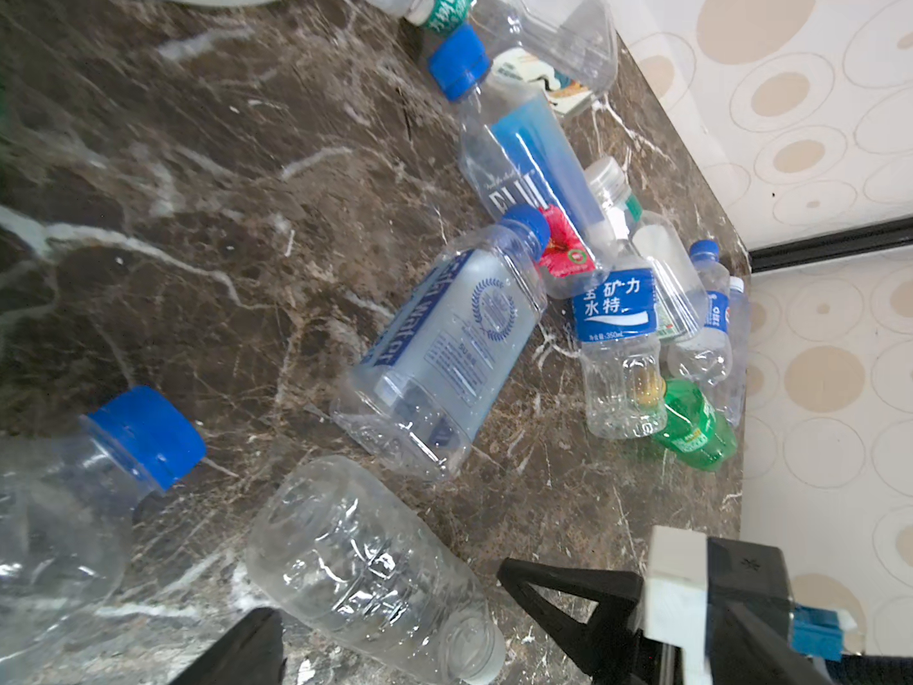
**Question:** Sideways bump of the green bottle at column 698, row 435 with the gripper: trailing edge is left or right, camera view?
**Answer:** left

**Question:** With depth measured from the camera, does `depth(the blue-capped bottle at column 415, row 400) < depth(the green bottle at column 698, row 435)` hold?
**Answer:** yes

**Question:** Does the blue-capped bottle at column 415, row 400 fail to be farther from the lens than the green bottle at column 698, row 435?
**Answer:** yes

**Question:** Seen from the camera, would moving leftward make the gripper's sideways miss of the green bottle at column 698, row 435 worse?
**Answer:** yes

